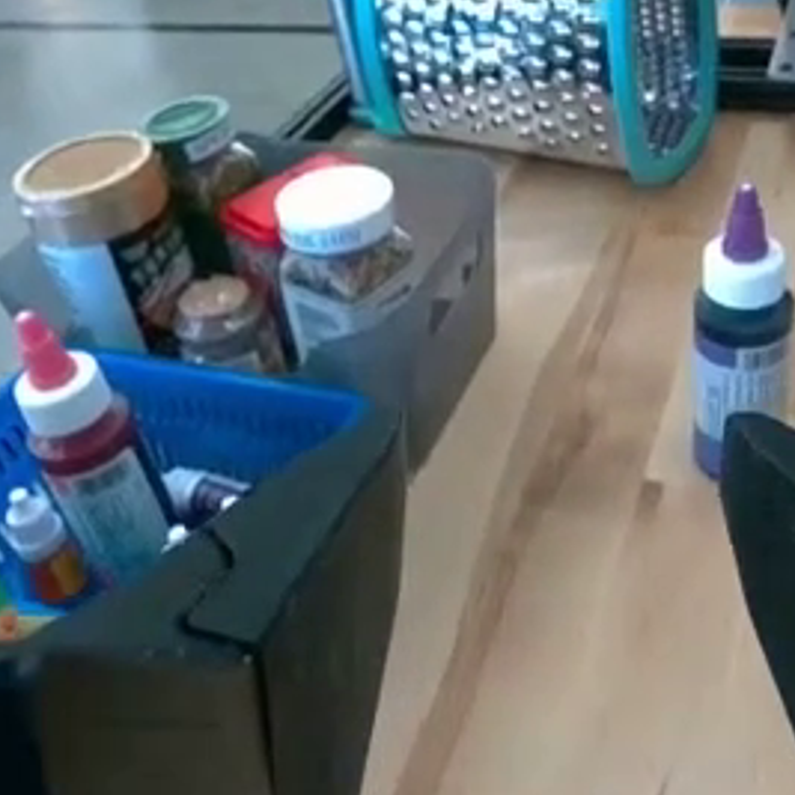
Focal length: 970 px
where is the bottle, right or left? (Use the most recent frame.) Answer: Right
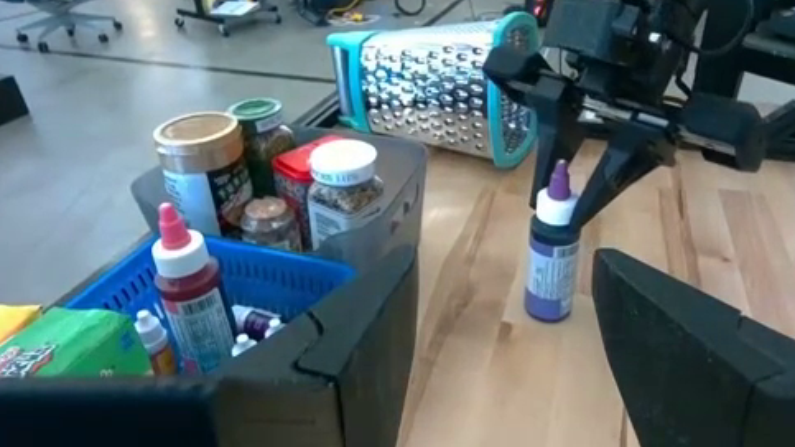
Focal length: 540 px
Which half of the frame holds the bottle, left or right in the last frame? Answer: Left
